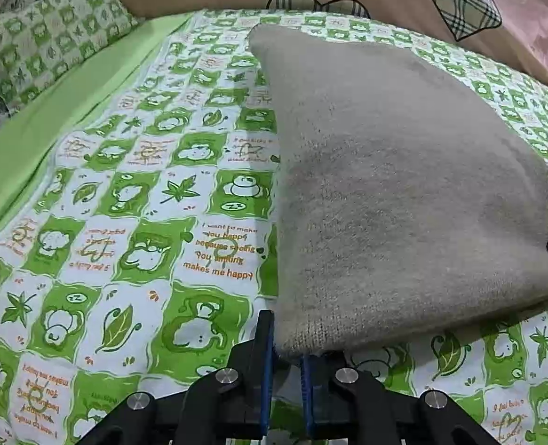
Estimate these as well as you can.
What's the distance to the spot at x=491, y=124 from the camera position in m? A rough figure will do.
=> 0.19 metres
Tell me how far into the scene the beige sweater at x=409, y=192 sits, measured from the camera. Use m. A rough figure will do.
=> 0.12 metres
Tell me the distance from the camera to the bed at x=140, y=221. Use m. A rough figure will do.
=> 0.17 metres
